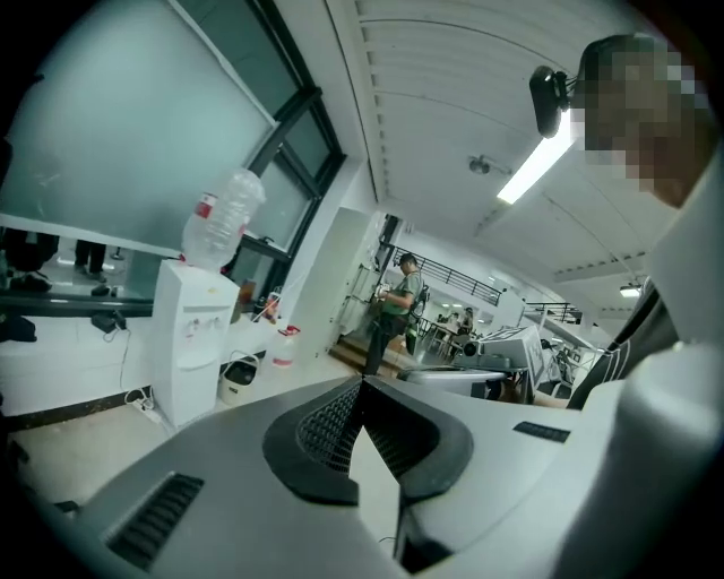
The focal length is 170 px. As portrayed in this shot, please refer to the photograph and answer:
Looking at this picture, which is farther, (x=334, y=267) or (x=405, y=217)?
(x=405, y=217)

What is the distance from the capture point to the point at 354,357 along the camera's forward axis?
2415 millimetres

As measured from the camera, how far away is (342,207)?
185.6 centimetres

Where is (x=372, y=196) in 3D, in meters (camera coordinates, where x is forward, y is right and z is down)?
(2.685, 0.215, -1.613)

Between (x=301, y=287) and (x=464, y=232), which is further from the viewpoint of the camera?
(x=464, y=232)

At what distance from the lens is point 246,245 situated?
4.228ft

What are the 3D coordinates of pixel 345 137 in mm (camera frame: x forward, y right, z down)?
(1591, -171, -1796)

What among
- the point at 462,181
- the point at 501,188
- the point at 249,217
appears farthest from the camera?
the point at 462,181

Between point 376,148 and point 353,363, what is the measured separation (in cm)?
294.9

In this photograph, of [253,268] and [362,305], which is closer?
[253,268]

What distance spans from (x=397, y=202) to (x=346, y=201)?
4.697 feet

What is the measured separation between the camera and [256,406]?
62mm

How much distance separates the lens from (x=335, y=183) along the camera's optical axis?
1897 millimetres

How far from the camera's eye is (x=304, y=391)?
82 millimetres

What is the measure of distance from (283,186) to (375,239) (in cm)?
128.7

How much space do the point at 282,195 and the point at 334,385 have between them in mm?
1843

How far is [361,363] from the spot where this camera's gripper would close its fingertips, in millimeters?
2409

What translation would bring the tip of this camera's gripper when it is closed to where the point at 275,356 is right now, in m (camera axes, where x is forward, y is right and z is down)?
(1.216, -0.740, 0.524)

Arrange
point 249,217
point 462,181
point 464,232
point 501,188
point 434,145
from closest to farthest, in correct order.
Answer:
point 249,217, point 501,188, point 434,145, point 462,181, point 464,232

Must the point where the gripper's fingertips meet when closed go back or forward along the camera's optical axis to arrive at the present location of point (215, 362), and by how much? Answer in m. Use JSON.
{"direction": "forward", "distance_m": 0.605}

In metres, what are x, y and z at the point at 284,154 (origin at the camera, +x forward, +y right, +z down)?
(1.145, -0.642, -1.157)

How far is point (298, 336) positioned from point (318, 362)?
0.73 metres

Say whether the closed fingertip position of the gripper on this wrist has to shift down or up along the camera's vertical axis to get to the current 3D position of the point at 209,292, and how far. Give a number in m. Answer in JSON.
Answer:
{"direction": "up", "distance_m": 0.044}

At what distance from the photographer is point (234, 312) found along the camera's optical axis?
122.0cm

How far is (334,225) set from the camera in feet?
6.08

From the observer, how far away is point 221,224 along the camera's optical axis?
1.848ft

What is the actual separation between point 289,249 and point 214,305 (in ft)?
4.49
